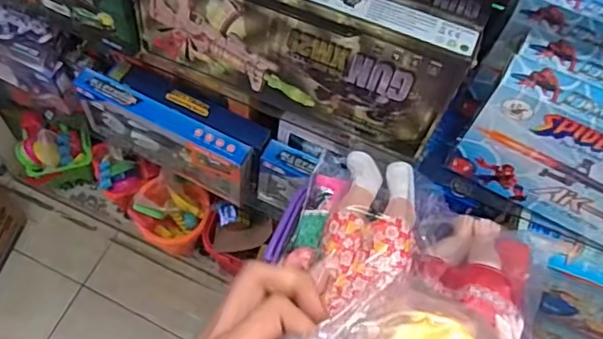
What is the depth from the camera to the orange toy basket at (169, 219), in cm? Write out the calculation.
Opposite edges: (133, 194), (203, 233)
Physical size across the line of sight ~ 19.8 cm
Apparent size = sqrt((203 - 133)**2 + (233 - 194)**2) = 80 px
Focal length ~ 560 px
Distance = focal length * physical size / apparent size = 560 * 19.8 / 80 = 138.6 cm
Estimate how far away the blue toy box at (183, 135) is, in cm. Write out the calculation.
Opposite edges: (74, 78), (257, 170)
Physical size across the line of sight ~ 38.7 cm
Apparent size = sqrt((257 - 74)**2 + (170 - 78)**2) = 205 px
Distance = focal length * physical size / apparent size = 560 * 38.7 / 205 = 105.7 cm
